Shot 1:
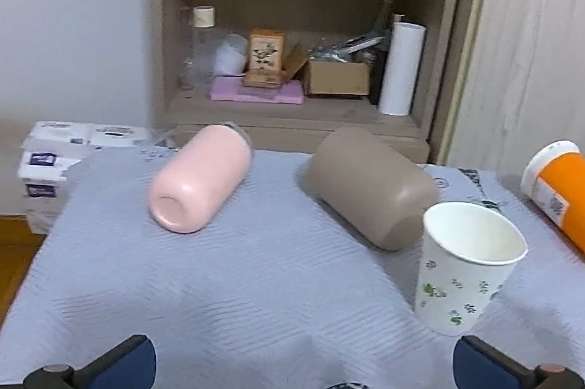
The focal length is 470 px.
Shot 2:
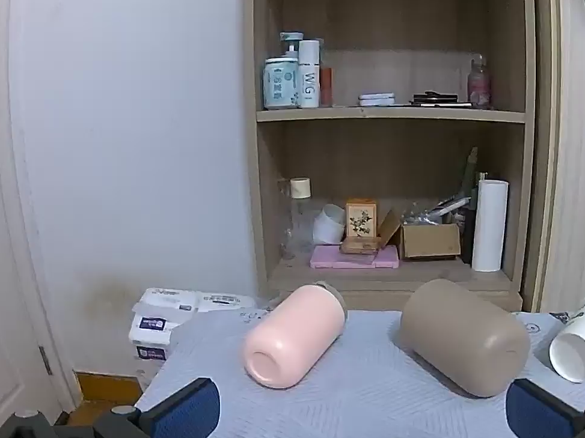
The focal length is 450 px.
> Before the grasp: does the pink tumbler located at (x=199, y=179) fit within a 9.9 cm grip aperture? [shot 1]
Yes.
